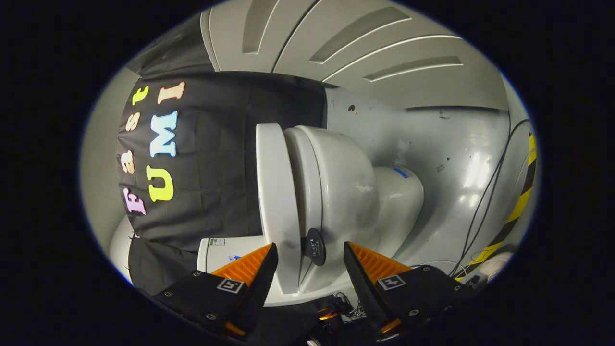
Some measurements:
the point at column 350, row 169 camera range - 8 inches.
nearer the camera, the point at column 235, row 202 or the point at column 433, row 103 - The point at column 433, row 103.
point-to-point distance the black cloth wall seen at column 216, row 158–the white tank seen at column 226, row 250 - 30 inches.
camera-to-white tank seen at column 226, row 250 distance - 18 inches.
